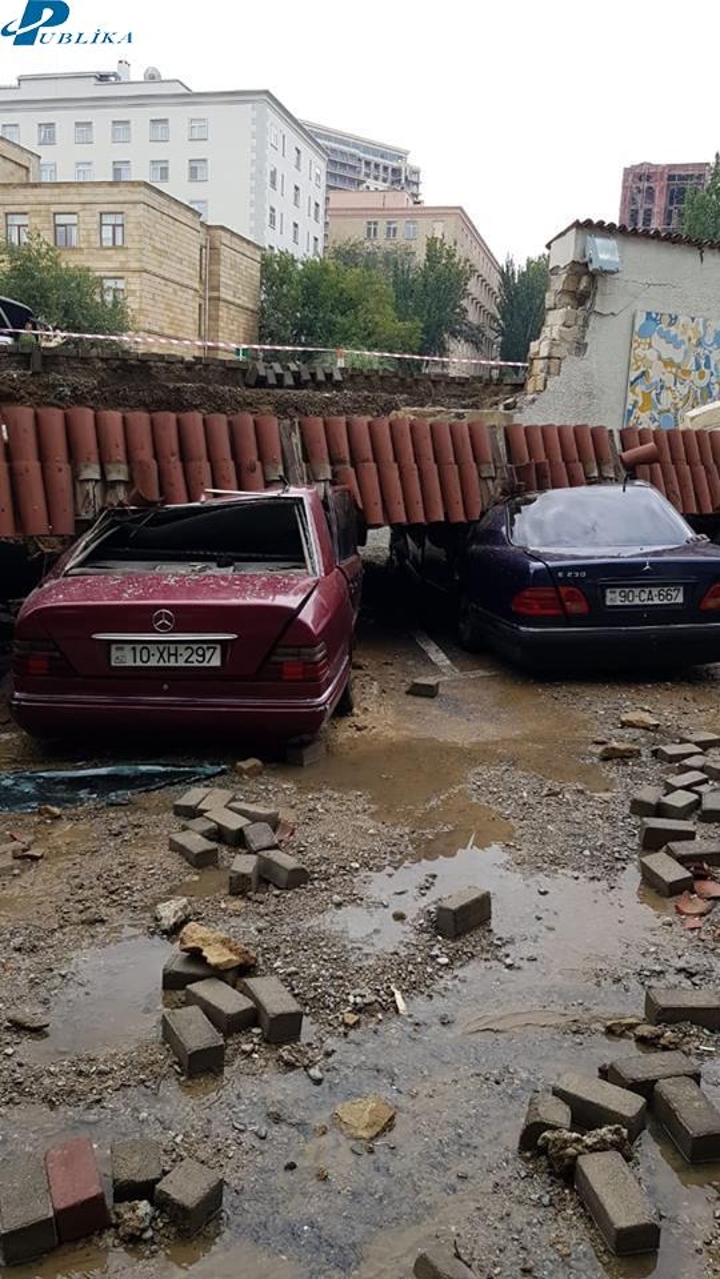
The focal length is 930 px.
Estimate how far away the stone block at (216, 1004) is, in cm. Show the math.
Endpoints: (194, 982), (248, 1029)
Real span ≈ 20.7 cm
Apparent span = √((248 − 194)² + (1029 − 982)²) = 72 px
Distance from the camera = focal length × real span / apparent span = 930 × 20.7 / 72 = 267.4 cm
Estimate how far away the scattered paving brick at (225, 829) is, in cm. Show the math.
Endpoints: (202, 816), (243, 838)
Real span ≈ 20.1 cm
Apparent span = √((243 − 202)² + (838 − 816)²) = 47 px
Distance from the camera = focal length × real span / apparent span = 930 × 20.1 / 47 = 397.7 cm
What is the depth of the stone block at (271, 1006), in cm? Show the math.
Endpoints: (259, 976), (291, 1043)
Real span ≈ 21.3 cm
Apparent span = √((291 − 259)² + (1043 − 976)²) = 74 px
Distance from the camera = focal length × real span / apparent span = 930 × 21.3 / 74 = 267.7 cm
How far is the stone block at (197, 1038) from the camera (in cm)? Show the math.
Endpoints: (175, 1009), (213, 1074)
Real span ≈ 20.9 cm
Apparent span = √((213 − 175)² + (1074 − 1009)²) = 75 px
Distance from the camera = focal length × real span / apparent span = 930 × 20.9 / 75 = 259.2 cm
